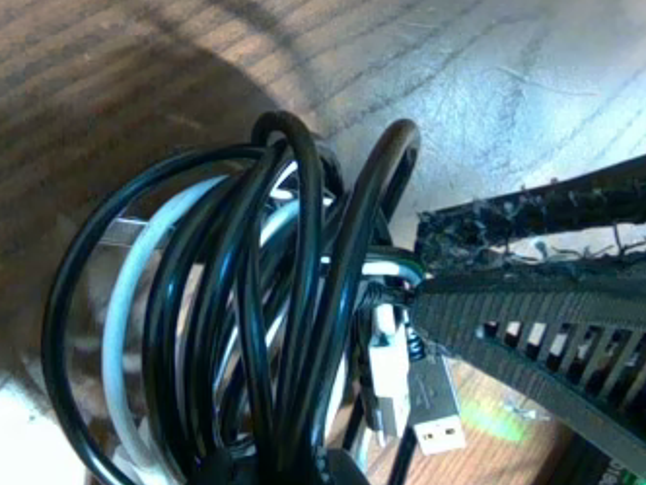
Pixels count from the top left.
Q1. Guess how far point (x=8, y=456) is from the lens. I need it in mm. Digits only.
A1. 103

Q2. the depth at point (x=10, y=28) (mm)? Digits only.
A2. 93

Q3. More than 320 millimeters between the camera and point (x=475, y=334)?
A3. No

Q4. From the viewpoint of this shot, is point (x=187, y=16) under 80 millimeters away?
A4. No

Q5. Estimate how far from the lens point (x=230, y=302) is. I need it in mm. Digits only.
A5. 96

